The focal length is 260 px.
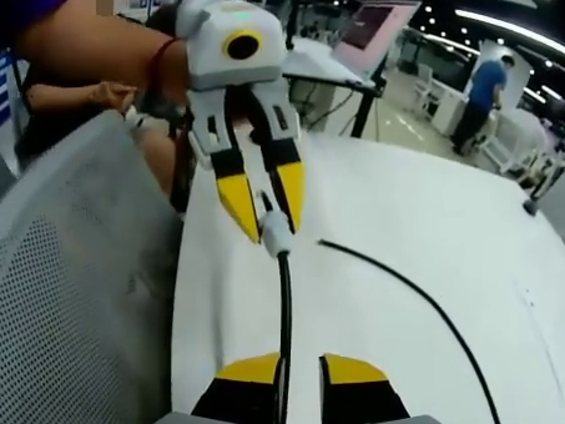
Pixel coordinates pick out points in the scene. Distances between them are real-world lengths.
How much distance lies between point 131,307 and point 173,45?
0.267 meters

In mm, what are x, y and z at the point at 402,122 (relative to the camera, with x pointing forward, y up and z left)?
(3491, 1349, -1757)

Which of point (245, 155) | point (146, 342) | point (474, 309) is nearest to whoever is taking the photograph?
point (146, 342)

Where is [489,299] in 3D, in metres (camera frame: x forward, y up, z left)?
(0.318, -0.139, -0.339)

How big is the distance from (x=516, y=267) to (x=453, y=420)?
0.401 m

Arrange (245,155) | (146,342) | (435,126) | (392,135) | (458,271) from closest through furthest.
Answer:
(146,342) → (458,271) → (245,155) → (392,135) → (435,126)

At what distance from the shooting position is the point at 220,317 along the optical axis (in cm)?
24.9

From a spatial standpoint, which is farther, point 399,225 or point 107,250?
point 399,225

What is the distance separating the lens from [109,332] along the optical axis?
0.175m

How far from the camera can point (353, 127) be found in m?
0.768

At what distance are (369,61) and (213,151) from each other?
52.7 cm

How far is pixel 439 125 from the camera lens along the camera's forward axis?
353.0cm

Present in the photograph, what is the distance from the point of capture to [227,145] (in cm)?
18.9

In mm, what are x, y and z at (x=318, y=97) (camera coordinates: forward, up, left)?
(2016, 939, -288)

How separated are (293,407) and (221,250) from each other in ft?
0.646

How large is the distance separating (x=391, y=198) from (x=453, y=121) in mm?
3968

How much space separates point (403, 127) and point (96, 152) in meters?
3.784

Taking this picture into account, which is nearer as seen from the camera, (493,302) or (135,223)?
(135,223)

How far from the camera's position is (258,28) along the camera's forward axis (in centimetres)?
15.1

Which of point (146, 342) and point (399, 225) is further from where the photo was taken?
point (399, 225)

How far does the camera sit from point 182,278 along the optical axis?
0.896 feet

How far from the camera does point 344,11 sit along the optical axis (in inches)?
161.41

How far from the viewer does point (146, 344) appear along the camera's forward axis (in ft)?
0.679
